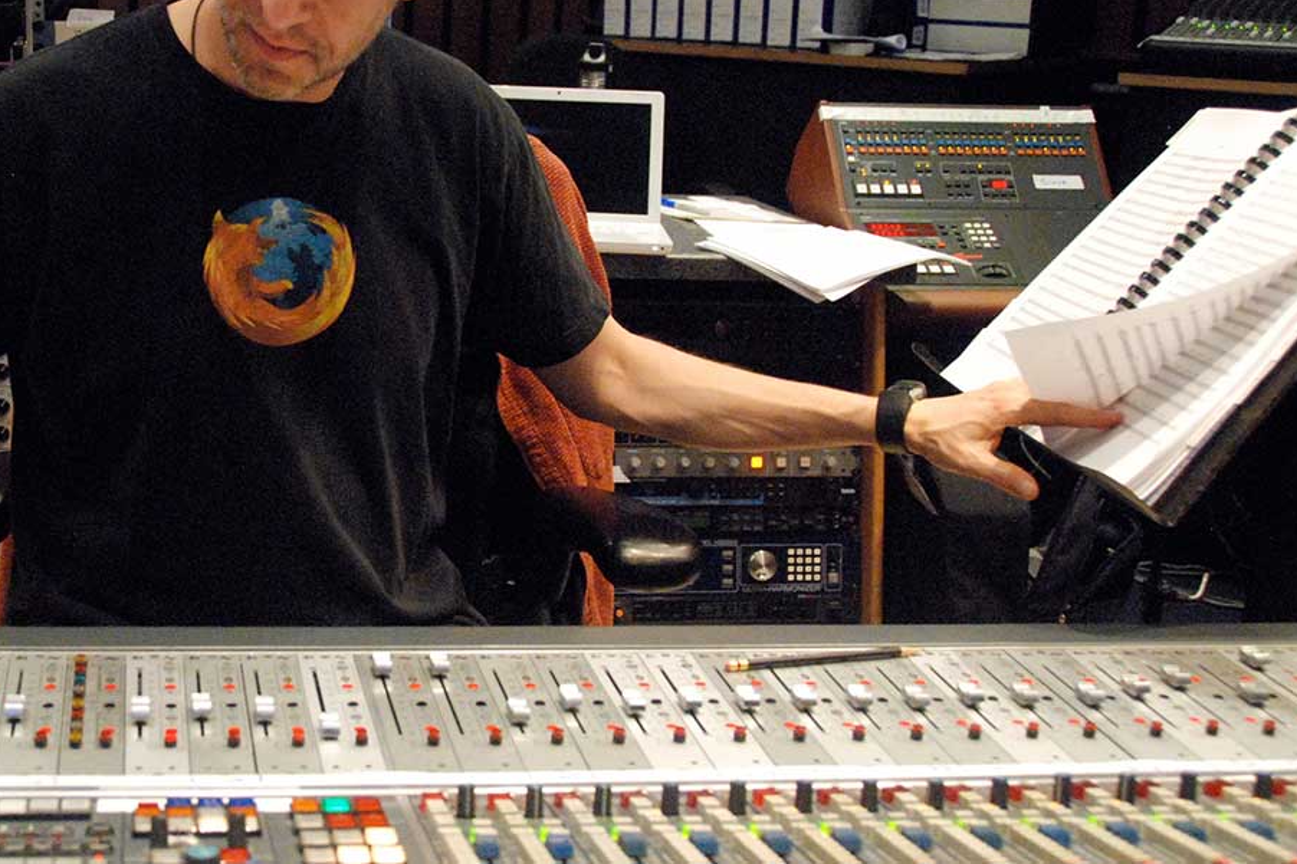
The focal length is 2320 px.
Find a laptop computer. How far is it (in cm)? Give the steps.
Pixel: (606, 155)
Edge pixels: (560, 88), (667, 249)
Size in the image = sqrt((667 - 560)**2 + (249 - 88)**2) = 193 px
True size ~ 25.2 cm
Depth = focal length * true size / size in the image = 2320 * 25.2 / 193 = 302.9 cm
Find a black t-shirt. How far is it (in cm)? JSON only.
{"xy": [232, 324], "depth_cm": 200.2}
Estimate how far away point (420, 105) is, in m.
2.116
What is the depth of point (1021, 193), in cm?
314.2
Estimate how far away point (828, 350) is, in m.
3.070
